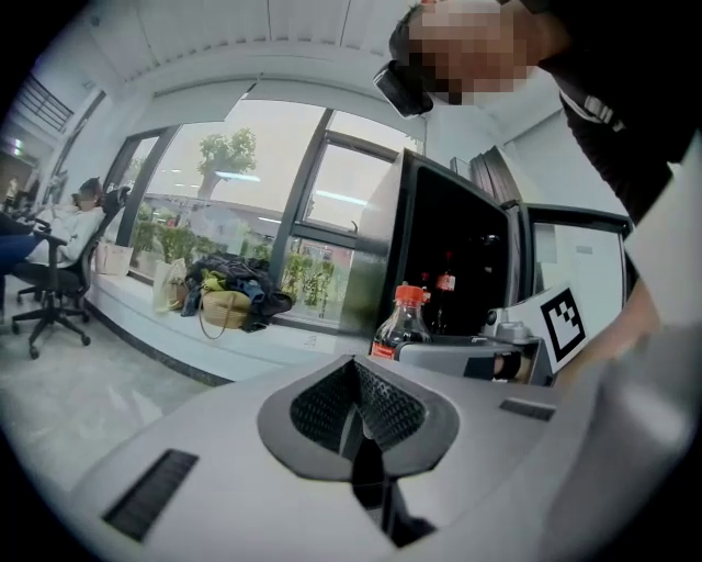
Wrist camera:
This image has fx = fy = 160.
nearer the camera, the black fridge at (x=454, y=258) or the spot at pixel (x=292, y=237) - the black fridge at (x=454, y=258)
